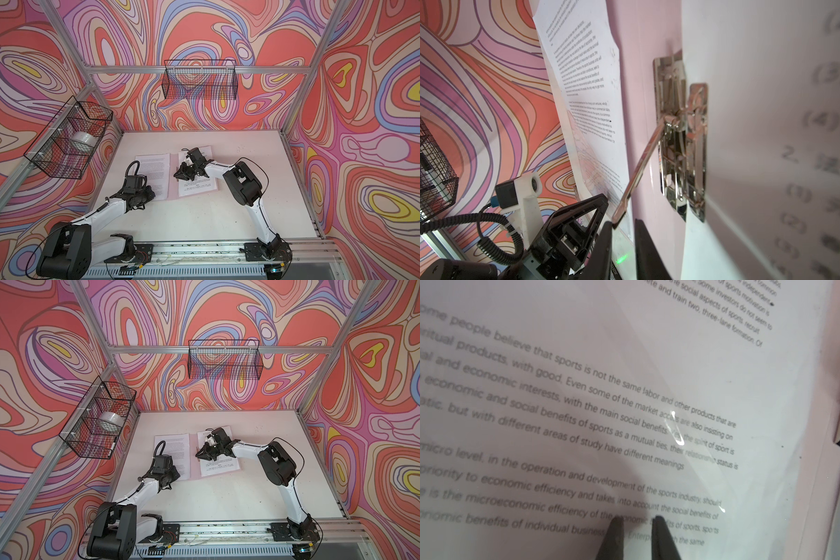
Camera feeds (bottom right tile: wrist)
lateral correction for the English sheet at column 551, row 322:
left
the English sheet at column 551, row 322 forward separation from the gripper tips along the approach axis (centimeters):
3.3
